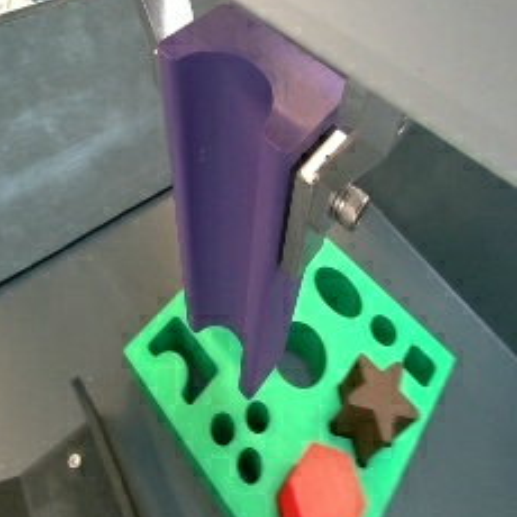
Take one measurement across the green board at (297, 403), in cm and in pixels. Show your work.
Actual size ≈ 24.3 cm
Edge pixels: (197, 468), (418, 326)
Size in the image = sqrt((418 - 197)^2 + (468 - 326)^2) = 263 px
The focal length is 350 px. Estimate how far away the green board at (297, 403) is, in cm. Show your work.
Depth = focal length * actual size / size in the image = 350 * 24.3 / 263 = 32.3 cm
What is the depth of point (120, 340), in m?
0.386
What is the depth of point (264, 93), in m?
0.123
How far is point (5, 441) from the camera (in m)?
0.333
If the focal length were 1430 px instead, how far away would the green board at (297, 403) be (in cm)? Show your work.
Depth = focal length * actual size / size in the image = 1430 * 24.3 / 263 = 132.1 cm
